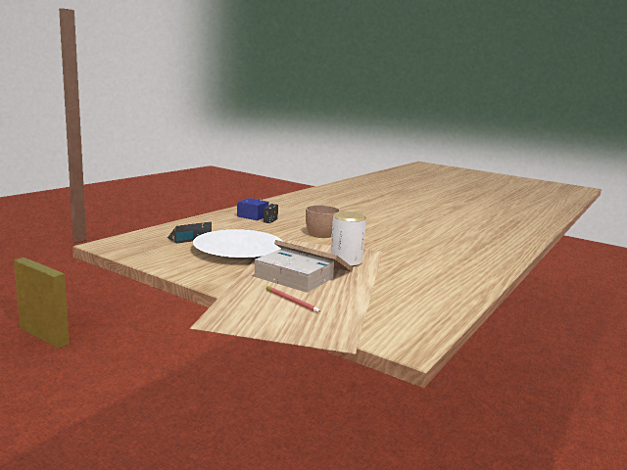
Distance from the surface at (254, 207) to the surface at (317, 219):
23 cm
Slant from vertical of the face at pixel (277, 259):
89°
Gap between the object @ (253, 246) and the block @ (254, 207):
16 cm
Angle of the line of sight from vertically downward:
73°
